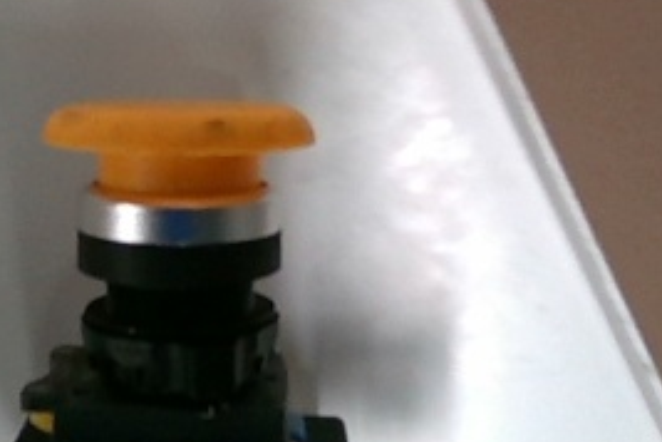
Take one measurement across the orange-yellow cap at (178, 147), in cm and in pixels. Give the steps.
Real size: about 1.5 cm
Endpoints: (178, 103), (178, 207)
Size in the image = 207 - 103 = 104 px
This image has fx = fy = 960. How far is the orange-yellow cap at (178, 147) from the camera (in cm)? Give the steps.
Depth = focal length * real size / size in the image = 960 * 1.5 / 104 = 13.8 cm
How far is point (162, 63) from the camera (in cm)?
17.0
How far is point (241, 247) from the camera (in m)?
0.135
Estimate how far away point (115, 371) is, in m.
0.133
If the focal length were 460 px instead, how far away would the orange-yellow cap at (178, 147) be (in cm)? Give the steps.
Depth = focal length * real size / size in the image = 460 * 1.5 / 104 = 6.6 cm
